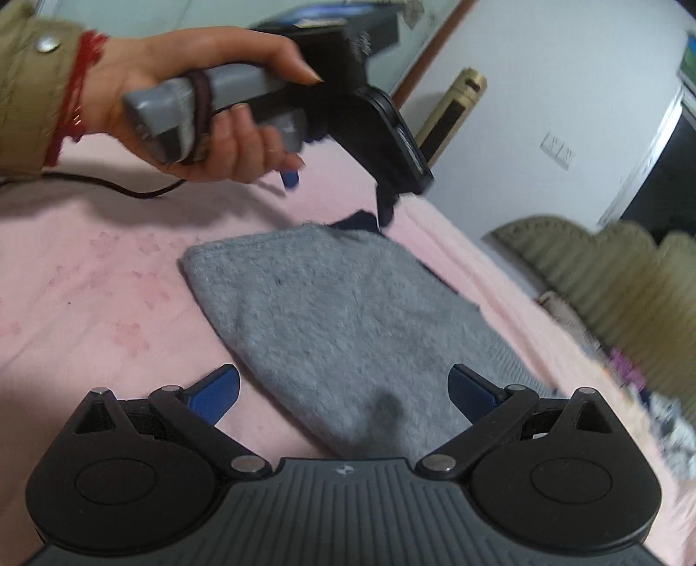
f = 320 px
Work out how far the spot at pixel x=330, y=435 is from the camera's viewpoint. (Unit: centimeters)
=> 13.2 cm
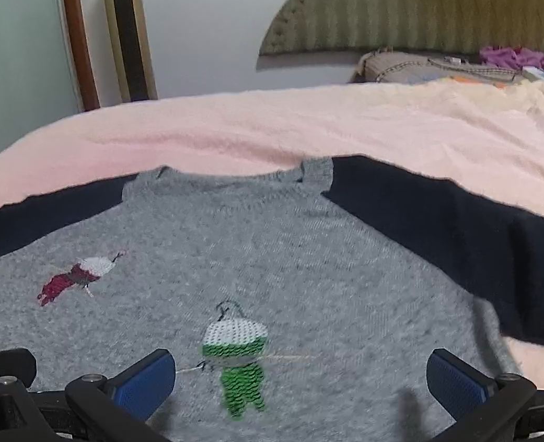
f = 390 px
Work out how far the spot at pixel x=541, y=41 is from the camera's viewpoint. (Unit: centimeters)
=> 122.5 cm
